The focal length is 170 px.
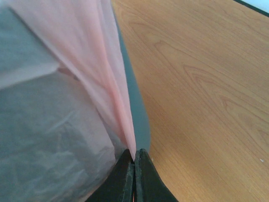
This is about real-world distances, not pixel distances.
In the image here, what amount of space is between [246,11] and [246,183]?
34.0cm

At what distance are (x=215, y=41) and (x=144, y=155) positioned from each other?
1.088ft

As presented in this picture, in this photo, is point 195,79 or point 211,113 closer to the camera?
point 211,113

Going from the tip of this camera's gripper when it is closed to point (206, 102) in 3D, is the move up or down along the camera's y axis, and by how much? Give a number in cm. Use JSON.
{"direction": "up", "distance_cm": 2.9}

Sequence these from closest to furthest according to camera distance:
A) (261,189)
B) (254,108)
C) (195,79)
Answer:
(261,189), (254,108), (195,79)

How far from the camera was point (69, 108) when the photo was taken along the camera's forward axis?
254 mm

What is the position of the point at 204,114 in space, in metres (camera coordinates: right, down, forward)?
(0.118, 0.025, 0.278)

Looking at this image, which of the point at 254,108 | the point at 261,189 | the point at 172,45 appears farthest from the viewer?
the point at 172,45

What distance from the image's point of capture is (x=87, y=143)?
23.8cm

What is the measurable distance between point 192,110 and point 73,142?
20.1 centimetres

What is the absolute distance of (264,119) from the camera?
0.252m

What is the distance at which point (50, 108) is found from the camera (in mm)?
255

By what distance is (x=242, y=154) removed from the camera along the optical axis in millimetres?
239

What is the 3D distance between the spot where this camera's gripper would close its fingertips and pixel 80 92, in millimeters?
186

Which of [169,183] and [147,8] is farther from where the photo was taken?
[147,8]

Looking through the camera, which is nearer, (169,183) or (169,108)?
(169,183)

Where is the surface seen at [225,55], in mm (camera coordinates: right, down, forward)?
(176, -86, 315)

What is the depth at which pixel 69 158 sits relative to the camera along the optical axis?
0.239 metres

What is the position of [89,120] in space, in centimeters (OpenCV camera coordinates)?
(-6.6, 3.0, 24.2)

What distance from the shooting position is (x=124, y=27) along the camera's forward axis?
416mm

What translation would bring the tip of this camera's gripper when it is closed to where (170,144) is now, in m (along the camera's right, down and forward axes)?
(0.057, 0.041, 0.174)

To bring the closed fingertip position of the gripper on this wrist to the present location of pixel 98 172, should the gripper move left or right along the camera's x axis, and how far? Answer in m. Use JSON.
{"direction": "left", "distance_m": 0.052}

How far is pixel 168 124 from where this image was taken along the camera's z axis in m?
0.285

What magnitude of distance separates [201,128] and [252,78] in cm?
12.8

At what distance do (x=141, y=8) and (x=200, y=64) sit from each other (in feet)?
0.771

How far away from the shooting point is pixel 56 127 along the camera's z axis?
24.9 centimetres

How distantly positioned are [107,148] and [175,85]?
0.172m
